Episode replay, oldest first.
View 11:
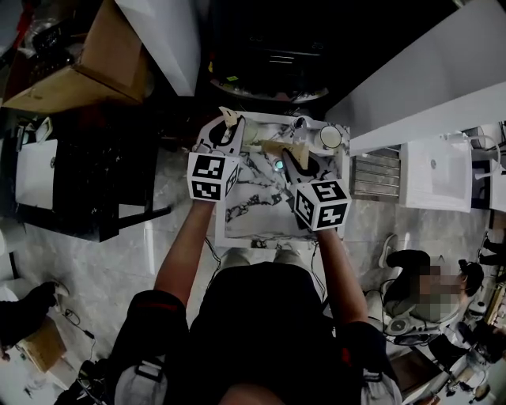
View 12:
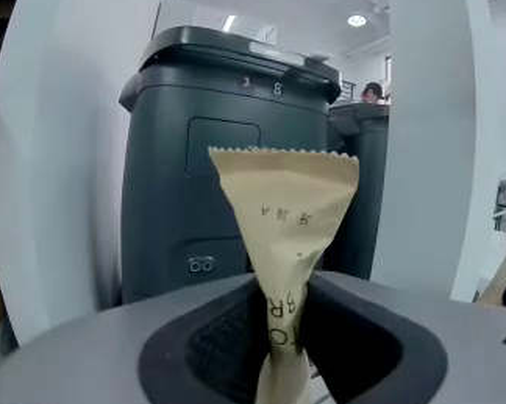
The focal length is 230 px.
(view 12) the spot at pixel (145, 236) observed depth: 19.2 inches
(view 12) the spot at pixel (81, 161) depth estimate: 20.6 inches
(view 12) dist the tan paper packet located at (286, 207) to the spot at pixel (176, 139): 16.7 inches
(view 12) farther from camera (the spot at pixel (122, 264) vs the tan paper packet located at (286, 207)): the spot at pixel (122, 264)
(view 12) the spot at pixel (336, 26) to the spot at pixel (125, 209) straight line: 272.2 inches
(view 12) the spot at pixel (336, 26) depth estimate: 195.4 inches
